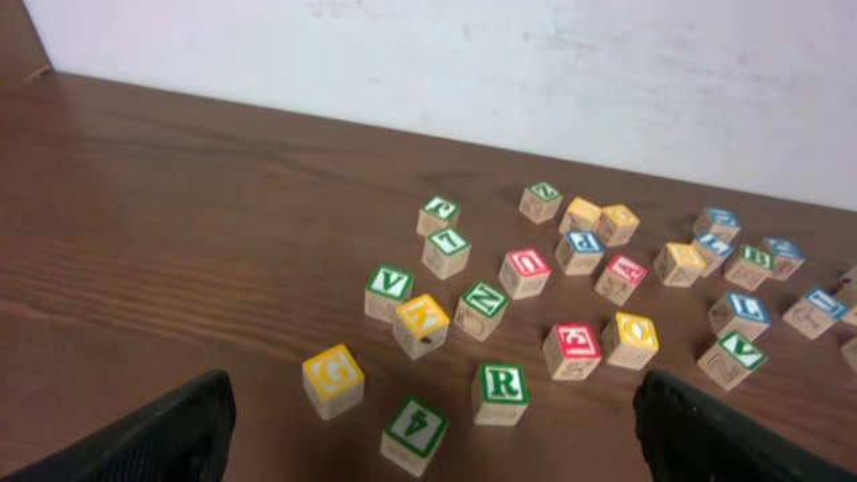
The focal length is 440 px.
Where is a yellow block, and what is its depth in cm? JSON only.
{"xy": [331, 368], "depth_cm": 27.8}
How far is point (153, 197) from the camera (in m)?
0.41
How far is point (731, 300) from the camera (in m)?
0.38
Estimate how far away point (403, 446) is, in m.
0.25
